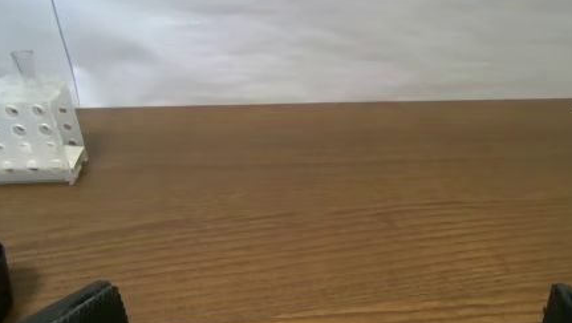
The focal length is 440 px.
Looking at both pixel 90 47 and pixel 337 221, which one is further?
pixel 90 47

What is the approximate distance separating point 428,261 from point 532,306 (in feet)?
0.285

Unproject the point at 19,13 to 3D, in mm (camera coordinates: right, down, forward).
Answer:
(-313, -174, 554)

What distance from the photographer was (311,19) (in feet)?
1.913

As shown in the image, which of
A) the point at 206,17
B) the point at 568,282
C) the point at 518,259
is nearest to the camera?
the point at 568,282

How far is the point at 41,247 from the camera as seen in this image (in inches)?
14.90

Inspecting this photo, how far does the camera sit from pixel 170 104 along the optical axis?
628mm

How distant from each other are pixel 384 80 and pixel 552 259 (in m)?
0.359

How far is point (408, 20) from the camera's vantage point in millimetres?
593

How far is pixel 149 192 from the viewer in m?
0.450

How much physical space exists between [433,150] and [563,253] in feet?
0.654

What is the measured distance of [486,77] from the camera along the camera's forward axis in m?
0.648

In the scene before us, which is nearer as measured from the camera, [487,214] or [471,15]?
[487,214]

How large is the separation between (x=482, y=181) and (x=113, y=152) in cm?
42.0

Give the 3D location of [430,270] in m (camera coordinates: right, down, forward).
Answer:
(0.121, 0.091, 0.349)

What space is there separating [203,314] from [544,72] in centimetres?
63.0

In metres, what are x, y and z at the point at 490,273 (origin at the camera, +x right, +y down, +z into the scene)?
(0.171, 0.094, 0.345)

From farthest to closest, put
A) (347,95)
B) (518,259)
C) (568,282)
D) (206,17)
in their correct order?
(347,95) → (206,17) → (518,259) → (568,282)

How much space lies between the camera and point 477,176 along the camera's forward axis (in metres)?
0.475

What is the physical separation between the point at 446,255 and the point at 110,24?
480 millimetres

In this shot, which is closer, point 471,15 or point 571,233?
point 571,233

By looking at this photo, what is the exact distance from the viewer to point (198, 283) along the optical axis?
34.1cm

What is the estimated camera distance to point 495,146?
0.534 m
